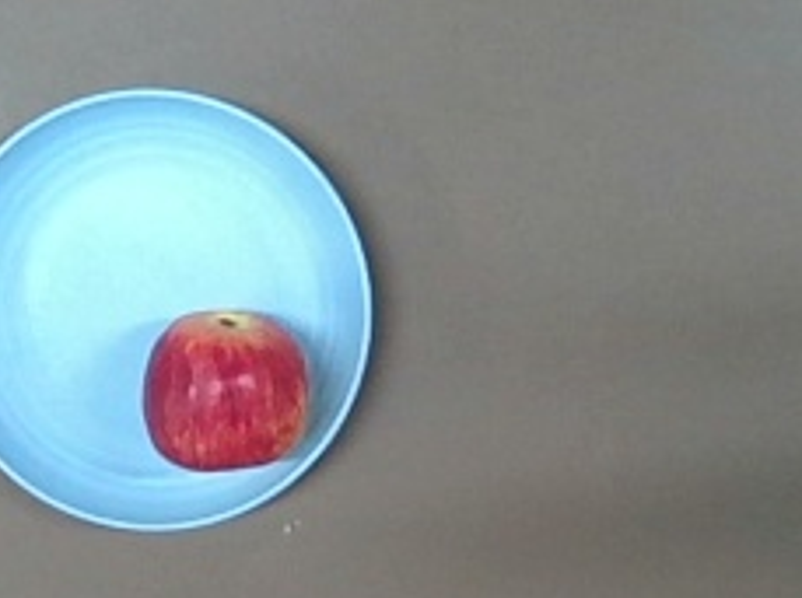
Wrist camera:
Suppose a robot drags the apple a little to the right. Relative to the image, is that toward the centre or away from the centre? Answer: toward the centre
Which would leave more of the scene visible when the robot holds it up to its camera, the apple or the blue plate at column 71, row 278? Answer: the apple
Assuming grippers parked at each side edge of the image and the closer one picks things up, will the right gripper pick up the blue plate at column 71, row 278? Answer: no
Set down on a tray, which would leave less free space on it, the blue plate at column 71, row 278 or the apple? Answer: the blue plate
